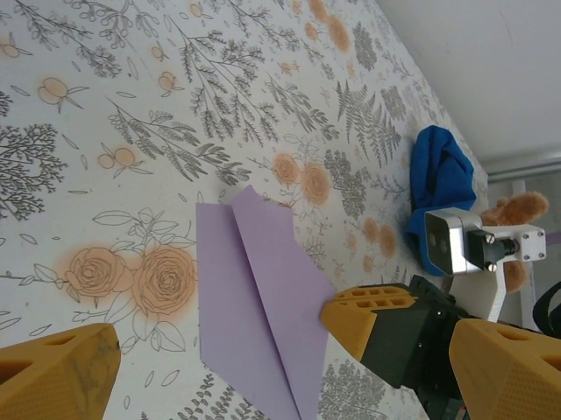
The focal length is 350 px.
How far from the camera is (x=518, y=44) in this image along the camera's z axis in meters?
0.564

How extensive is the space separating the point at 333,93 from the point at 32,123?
0.939ft

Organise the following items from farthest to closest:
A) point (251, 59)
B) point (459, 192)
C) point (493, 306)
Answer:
point (459, 192)
point (251, 59)
point (493, 306)

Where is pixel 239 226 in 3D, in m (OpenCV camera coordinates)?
(-0.027, 0.012, 0.254)

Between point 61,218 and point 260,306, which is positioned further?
point 260,306

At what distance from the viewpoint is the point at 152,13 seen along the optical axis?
0.226 meters

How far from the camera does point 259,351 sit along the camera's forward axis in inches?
10.08

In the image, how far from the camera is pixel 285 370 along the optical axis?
0.875 feet

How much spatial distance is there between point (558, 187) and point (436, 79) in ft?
1.501

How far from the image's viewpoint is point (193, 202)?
0.231 meters

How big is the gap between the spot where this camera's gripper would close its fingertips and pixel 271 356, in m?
0.187

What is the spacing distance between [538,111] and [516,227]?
63.0cm

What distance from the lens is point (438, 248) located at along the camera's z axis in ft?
0.806

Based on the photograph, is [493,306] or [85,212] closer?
[85,212]

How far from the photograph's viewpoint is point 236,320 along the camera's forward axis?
244mm

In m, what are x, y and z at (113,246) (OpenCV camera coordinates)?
(-0.091, 0.020, 0.191)

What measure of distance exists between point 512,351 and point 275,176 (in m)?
0.233

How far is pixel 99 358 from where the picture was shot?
0.086m

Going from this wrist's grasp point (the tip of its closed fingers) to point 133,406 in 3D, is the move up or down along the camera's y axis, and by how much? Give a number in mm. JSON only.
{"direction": "down", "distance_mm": 73}

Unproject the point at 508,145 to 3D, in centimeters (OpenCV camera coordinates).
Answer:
(54.4, -15.1, 80.1)

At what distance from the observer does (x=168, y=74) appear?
229 millimetres

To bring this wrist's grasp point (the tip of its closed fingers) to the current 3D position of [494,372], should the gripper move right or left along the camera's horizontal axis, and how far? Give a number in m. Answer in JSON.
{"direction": "right", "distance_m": 0.047}

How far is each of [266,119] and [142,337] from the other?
7.52 inches

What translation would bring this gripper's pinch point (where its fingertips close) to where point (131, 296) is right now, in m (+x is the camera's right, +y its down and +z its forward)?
(-0.084, 0.014, 0.101)

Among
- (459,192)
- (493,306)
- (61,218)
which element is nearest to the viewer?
(61,218)

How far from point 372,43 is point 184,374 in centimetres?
44.8

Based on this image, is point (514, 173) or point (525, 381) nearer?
point (525, 381)
